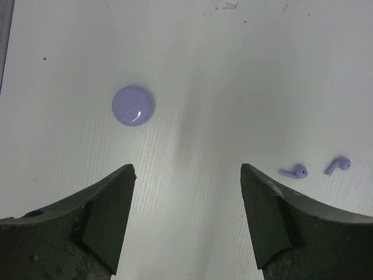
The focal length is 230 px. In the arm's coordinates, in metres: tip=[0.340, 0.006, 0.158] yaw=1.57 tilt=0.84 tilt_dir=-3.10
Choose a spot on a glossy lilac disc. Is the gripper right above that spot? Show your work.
Glossy lilac disc: at (133, 105)
Going straight down, the gripper lands at: (192, 149)
Error right in the picture ≈ -0.070 m
Error up in the picture ≈ 0.056 m
Picture right, in the arm's axes = (cos(yaw), sin(yaw)) = (cos(1.57), sin(1.57)) = (0.001, 1.000)
Picture up, in the arm's axes = (-sin(yaw), cos(yaw)) = (-1.000, 0.001)
Move = error right × picture right + error up × picture up = -0.070 × (0.001, 1.000) + 0.056 × (-1.000, 0.001) = (-0.056, -0.070) m
Target = tip + move = (0.340, 0.006) + (-0.056, -0.070) = (0.284, -0.064) m
Length of the move = √((-0.056)² + (-0.070)²) = 0.090 m
Lined up (within 0.02 m)? 0.090 ≥ 0.02, so no
